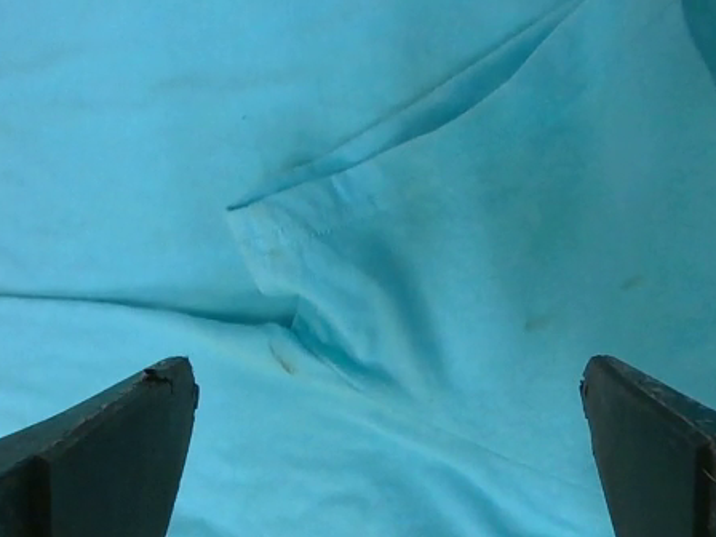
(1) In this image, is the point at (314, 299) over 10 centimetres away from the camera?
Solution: yep
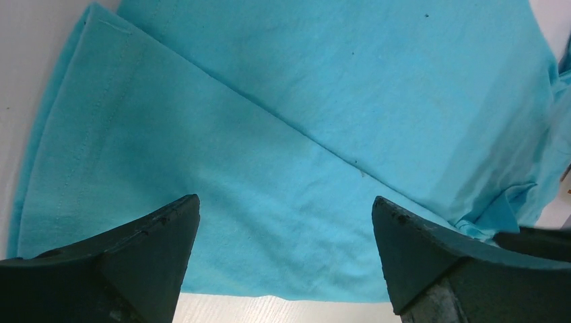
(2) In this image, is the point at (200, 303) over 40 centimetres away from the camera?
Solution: nope
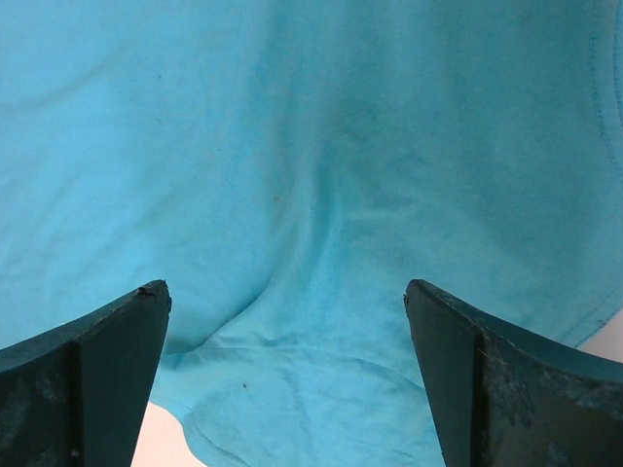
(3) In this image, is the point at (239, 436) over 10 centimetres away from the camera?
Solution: yep
